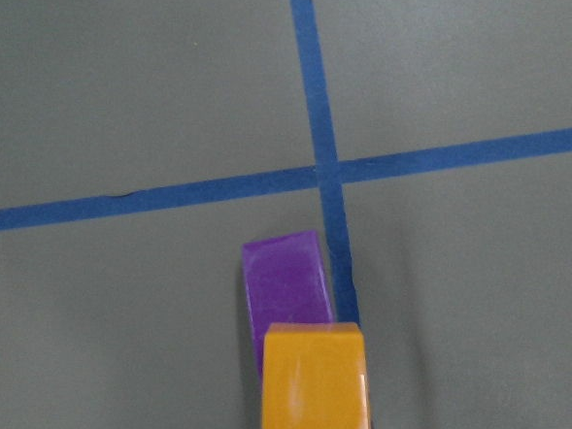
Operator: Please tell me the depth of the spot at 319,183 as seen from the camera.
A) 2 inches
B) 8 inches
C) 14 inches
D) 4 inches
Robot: B
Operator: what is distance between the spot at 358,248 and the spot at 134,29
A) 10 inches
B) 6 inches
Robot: B
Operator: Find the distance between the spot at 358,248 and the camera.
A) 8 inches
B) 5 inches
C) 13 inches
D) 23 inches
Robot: A
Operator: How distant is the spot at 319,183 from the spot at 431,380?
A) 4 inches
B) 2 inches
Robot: A
